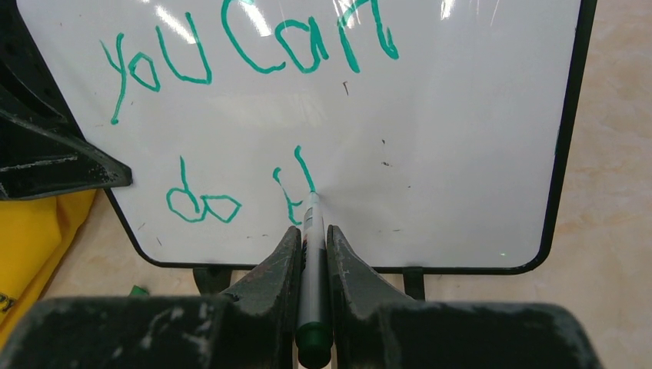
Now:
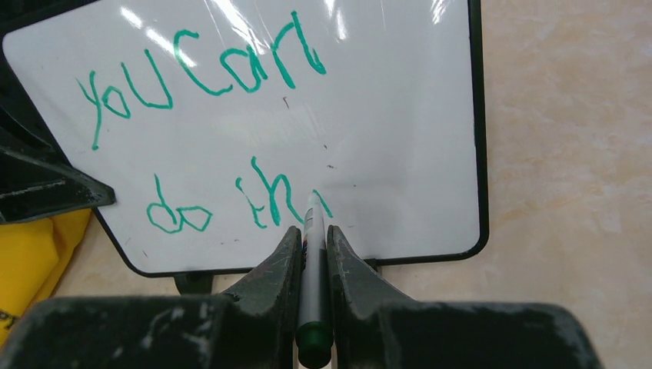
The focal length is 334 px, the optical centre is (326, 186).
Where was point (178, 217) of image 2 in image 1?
[202, 205]
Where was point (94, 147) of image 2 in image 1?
[114, 121]
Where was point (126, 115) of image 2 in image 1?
[155, 88]
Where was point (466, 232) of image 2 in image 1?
[522, 245]
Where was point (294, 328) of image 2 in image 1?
on the gripper
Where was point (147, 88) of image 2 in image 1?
[183, 58]
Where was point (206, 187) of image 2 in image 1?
[238, 176]
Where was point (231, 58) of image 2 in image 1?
[289, 32]
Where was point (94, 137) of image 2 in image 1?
[114, 109]
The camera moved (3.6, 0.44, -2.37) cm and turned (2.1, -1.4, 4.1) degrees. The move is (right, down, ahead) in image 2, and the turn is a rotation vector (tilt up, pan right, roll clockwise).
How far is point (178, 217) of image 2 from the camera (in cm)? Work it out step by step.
Same point in image 1: (202, 205)
Lens distortion: small
Corrected for the turn = (202, 205) rotated by (-2.1, 1.4, -4.1) degrees = (213, 226)
Shift in x = 213 − 178 = 35 px
Pixels from centre = 213 − 326 = -113 px
Depth = (focal length × move right − pixels from centre × move ahead) / shift = (334 × 3.6 − (-113) × (-2.37)) / 35 = (1202.4 − 267.81) / 35 = 934.59 / 35 = 26.7 cm
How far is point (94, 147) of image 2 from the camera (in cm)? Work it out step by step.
Same point in image 1: (114, 121)
Lens distortion: small
Corrected for the turn = (114, 121) rotated by (-2.1, 1.4, -4.1) degrees = (123, 149)
Shift in x = 123 − 94 = 29 px
Pixels from centre = 123 − 326 = -203 px
Depth = (focal length × move right − pixels from centre × move ahead) / shift = (334 × 3.6 − (-203) × (-2.37)) / 29 = (1202.4 − 481.11) / 29 = 721.29 / 29 = 24.9 cm
